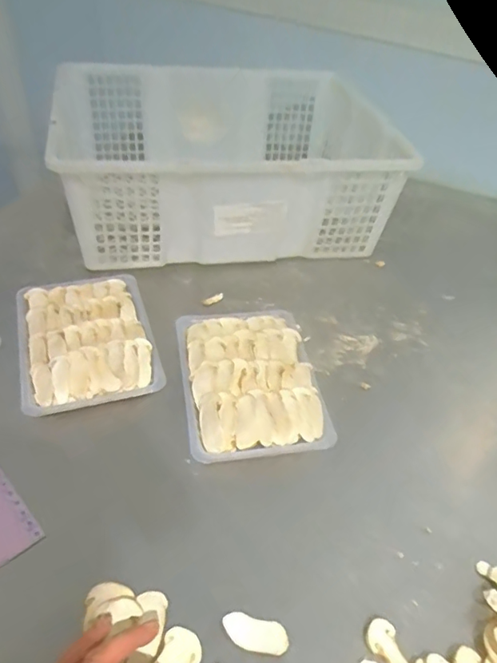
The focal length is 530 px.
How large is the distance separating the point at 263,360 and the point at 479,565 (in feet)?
0.93

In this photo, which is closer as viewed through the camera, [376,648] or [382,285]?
[376,648]

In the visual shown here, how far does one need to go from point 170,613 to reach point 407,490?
0.24 m

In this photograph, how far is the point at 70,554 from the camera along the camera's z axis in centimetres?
44.4

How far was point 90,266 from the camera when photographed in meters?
0.70

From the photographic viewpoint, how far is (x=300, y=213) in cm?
69.0

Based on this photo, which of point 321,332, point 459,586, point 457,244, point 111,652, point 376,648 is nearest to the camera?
point 111,652

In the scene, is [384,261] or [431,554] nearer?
[431,554]

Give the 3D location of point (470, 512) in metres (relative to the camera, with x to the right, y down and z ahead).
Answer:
(0.211, 0.172, 0.502)

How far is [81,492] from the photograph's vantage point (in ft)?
1.57

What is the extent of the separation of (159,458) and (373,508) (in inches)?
8.17

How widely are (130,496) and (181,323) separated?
0.727ft

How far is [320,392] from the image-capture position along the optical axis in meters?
0.57

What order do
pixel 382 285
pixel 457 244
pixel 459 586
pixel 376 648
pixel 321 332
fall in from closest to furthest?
pixel 376 648, pixel 459 586, pixel 321 332, pixel 382 285, pixel 457 244

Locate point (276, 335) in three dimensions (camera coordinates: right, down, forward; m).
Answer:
(0.033, 0.005, 0.621)

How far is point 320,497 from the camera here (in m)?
0.49

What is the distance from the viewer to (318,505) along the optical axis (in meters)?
0.49

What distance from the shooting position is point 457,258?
798 millimetres

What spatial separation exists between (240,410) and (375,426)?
14.3cm

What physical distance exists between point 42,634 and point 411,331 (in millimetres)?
514

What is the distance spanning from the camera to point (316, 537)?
0.47 metres

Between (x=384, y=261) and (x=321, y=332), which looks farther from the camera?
(x=384, y=261)

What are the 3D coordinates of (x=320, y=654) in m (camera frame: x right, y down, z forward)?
(0.055, 0.248, 0.406)
